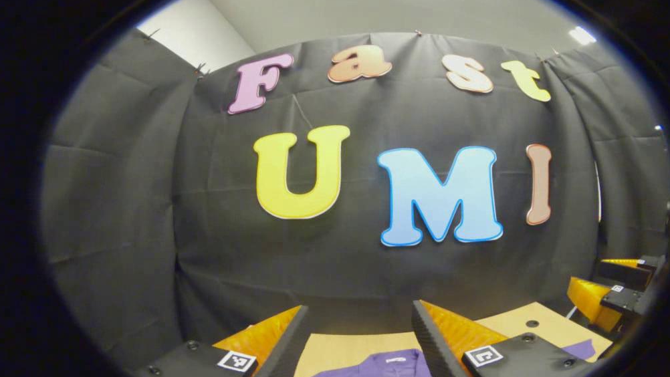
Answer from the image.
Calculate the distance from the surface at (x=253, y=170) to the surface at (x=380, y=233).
The surface at (x=253, y=170) and the surface at (x=380, y=233) sit about 50.6 centimetres from each other.
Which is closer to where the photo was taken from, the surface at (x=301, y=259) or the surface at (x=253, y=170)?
Of the surface at (x=301, y=259) and the surface at (x=253, y=170), the shallower in depth is the surface at (x=301, y=259).
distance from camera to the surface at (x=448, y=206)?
From where the picture was taken, the surface at (x=448, y=206) is about 56.4 centimetres away.
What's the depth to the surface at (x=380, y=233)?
The surface at (x=380, y=233) is at a depth of 60.2 centimetres.
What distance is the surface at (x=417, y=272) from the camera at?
The surface at (x=417, y=272) sits 56.4 centimetres from the camera.
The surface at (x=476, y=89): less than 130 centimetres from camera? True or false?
True
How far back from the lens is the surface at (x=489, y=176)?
The surface at (x=489, y=176) is at a depth of 55.5 centimetres.
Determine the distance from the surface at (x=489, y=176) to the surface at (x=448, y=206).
Measured in 3D, the distance from the surface at (x=489, y=176) to the surface at (x=448, y=206) is 19.4 centimetres.
